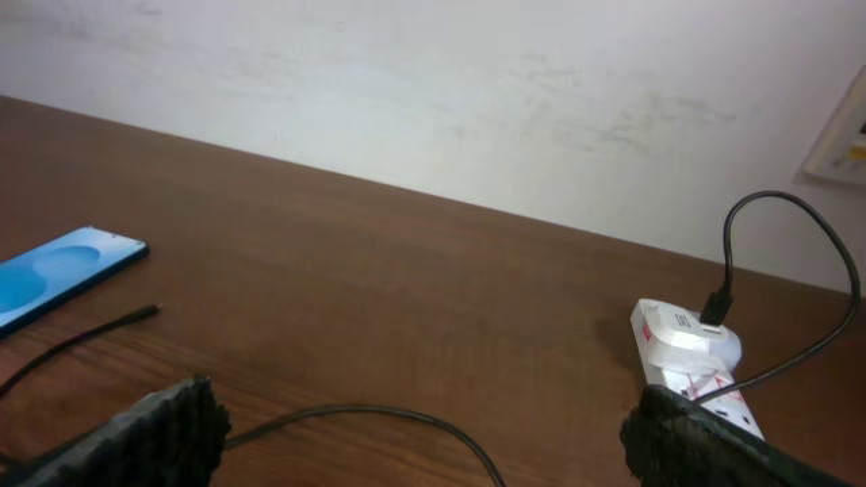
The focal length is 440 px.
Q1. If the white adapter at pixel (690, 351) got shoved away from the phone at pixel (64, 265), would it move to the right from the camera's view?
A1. yes

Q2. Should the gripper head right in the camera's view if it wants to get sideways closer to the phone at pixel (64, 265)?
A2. no

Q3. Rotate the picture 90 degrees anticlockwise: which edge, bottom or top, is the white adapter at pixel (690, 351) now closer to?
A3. top

